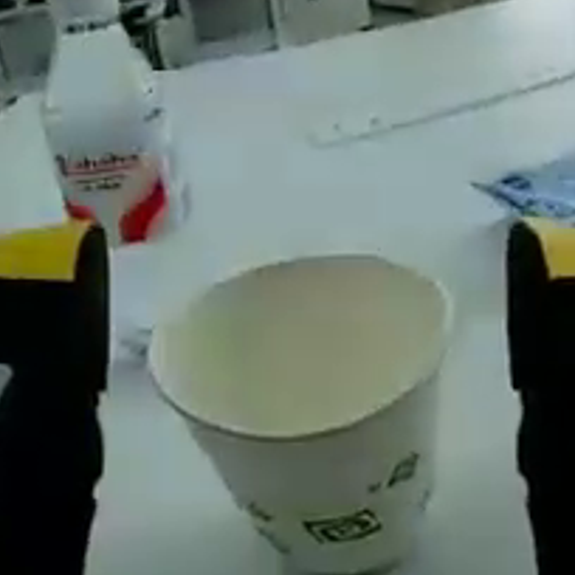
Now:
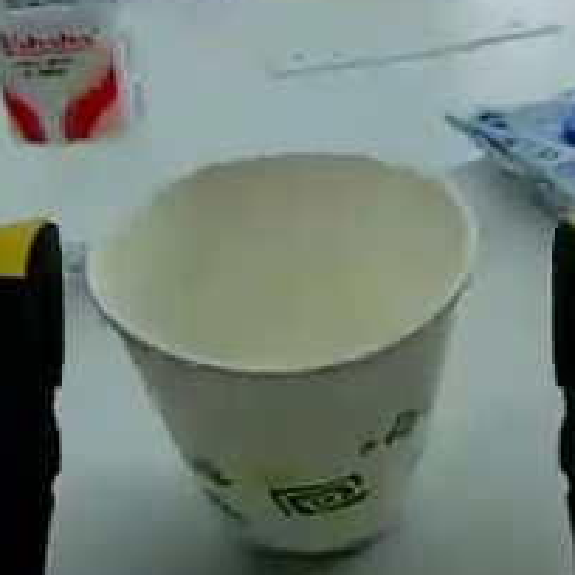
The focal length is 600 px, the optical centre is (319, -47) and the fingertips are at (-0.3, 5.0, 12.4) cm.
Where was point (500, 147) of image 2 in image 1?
[521, 208]
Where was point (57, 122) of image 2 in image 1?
[115, 228]
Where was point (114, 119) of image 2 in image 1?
[164, 222]
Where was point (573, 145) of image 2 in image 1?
out of view
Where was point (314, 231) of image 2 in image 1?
[334, 323]
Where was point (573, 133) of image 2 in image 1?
out of view
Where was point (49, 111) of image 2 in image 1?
[107, 218]
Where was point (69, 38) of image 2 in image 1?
[118, 157]
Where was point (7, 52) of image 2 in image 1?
[64, 171]
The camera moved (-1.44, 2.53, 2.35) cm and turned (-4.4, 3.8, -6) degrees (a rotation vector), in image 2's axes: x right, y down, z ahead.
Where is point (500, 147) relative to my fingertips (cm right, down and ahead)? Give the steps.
In image 1: (521, 208)
Lens distortion: too large to triangulate
Depth ≈ 26.7 cm
Right of the camera ≈ 8.7 cm
Down from the camera ≈ 9.3 cm
Offset = (right, down, depth) − fingertips = (8.7, 9.3, 26.7) − (-0.3, 5.0, 12.4) = (9.0, 4.3, 14.3) cm
Between the fingers? no
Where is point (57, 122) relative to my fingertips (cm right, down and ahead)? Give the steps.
In image 1: (115, 228)
Lens distortion: too large to triangulate
Depth ≈ 19.2 cm
Right of the camera ≈ -9.3 cm
Down from the camera ≈ 6.0 cm
Offset = (right, down, depth) − fingertips = (-9.3, 6.0, 19.2) − (-0.3, 5.0, 12.4) = (-9.0, 1.0, 6.8) cm
Between the fingers? no
